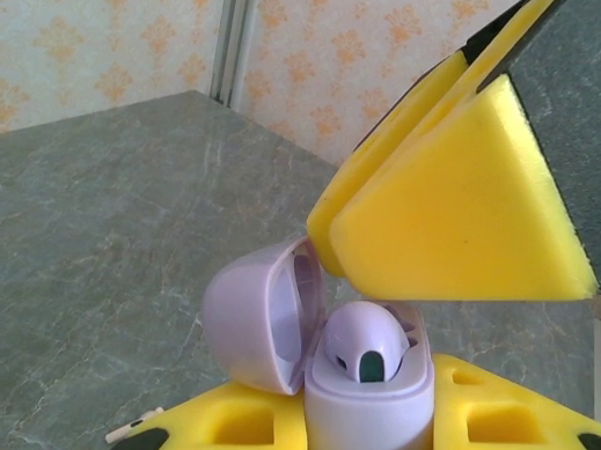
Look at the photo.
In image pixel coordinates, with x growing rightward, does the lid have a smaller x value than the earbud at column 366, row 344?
yes
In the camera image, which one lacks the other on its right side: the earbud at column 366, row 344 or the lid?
the earbud
